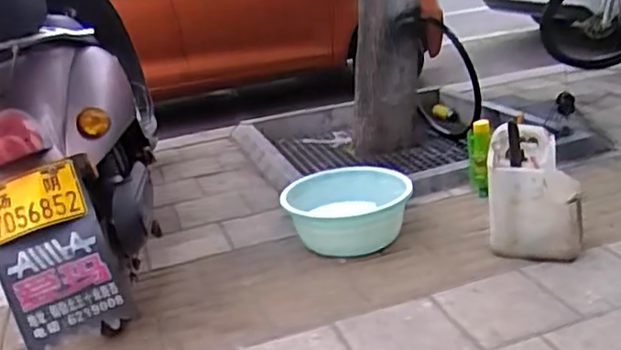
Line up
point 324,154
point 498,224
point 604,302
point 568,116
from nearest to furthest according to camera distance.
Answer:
point 604,302
point 498,224
point 568,116
point 324,154

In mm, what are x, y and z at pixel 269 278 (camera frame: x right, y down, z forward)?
(-104, 266, 1623)

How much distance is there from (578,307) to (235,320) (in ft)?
2.52

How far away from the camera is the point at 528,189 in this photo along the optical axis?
146.5cm

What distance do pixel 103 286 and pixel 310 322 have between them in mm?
455

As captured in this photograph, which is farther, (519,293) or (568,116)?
(568,116)

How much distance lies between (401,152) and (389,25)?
0.49 metres

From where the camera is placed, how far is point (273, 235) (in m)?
1.84

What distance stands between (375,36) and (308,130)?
0.63 metres

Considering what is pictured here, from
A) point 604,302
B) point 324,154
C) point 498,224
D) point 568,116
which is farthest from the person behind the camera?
point 324,154

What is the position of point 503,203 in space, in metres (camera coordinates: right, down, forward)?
(0.460, 0.069, 1.513)

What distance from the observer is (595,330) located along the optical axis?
130.4cm

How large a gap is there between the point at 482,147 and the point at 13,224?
3.466 ft

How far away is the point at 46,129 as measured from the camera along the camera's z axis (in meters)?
1.30

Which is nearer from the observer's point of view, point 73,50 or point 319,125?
point 73,50

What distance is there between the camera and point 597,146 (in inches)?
85.64

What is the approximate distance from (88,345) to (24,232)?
0.35 meters

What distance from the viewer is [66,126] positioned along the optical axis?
1.32 metres

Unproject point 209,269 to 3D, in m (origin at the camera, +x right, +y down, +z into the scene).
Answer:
(-0.272, 0.255, 1.706)

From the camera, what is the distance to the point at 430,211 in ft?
6.21

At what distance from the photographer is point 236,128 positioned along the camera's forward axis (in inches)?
107.32

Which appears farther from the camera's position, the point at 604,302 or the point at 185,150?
the point at 185,150

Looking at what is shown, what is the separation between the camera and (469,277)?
1501 millimetres
